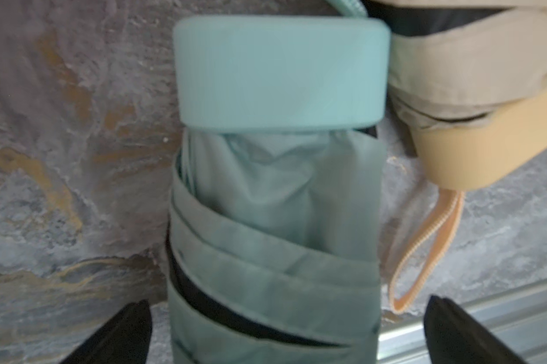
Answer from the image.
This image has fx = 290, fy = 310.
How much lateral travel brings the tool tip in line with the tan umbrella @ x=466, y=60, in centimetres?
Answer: Right: 4.0 centimetres.
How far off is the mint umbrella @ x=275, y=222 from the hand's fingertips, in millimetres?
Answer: Approx. 41 millimetres.
